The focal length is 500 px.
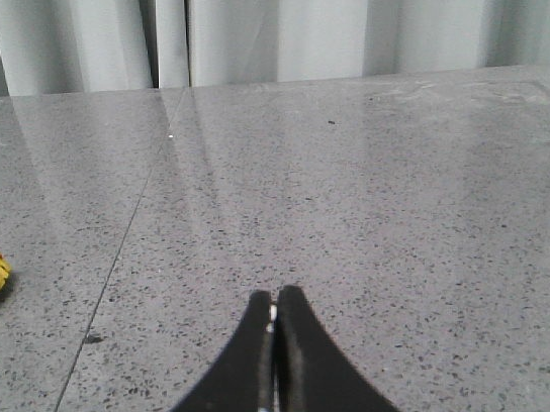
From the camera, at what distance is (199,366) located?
0.716 ft

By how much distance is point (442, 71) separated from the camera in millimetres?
684

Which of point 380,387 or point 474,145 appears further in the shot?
point 474,145

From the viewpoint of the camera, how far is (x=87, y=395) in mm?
207

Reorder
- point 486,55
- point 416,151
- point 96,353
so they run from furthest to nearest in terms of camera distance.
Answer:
point 486,55 > point 416,151 > point 96,353

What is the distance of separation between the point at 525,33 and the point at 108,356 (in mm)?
691

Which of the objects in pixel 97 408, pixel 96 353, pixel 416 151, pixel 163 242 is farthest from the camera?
pixel 416 151

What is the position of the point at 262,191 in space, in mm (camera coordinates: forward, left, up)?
(369, 9, 11)

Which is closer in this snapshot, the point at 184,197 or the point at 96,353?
the point at 96,353

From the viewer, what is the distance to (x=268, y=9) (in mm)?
654

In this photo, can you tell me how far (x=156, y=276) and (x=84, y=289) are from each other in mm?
38

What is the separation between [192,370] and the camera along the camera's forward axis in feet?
0.709

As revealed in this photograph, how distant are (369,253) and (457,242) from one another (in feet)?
0.176

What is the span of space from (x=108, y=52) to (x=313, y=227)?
0.455 metres

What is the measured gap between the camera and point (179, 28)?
63.2cm

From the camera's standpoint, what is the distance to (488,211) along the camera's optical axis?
0.327 m

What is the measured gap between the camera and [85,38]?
0.642 m

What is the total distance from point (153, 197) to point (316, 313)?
17.6 cm

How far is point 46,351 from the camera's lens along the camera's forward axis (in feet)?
0.756

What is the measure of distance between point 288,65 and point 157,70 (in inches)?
7.07

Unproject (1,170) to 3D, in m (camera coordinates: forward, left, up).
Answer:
(0.430, 0.235, 0.031)

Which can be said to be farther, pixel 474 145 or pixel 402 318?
pixel 474 145

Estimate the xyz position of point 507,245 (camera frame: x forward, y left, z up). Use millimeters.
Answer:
(291, -134, -23)
